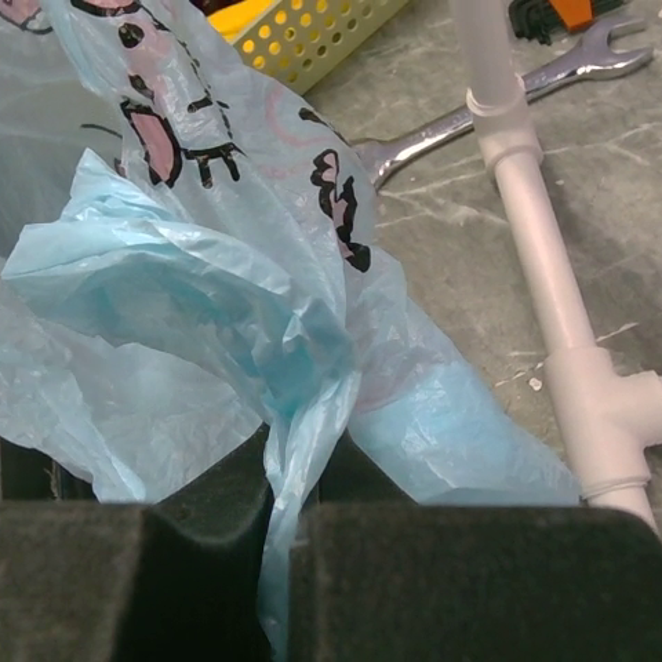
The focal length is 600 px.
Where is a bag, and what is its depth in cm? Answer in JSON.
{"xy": [160, 306], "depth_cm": 8.8}
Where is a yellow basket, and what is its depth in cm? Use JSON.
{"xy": [290, 35], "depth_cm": 43.4}
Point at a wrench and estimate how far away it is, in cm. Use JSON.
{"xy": [590, 62], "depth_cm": 37.9}
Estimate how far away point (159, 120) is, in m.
0.13
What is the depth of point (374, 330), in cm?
13.6
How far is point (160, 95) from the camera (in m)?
0.13
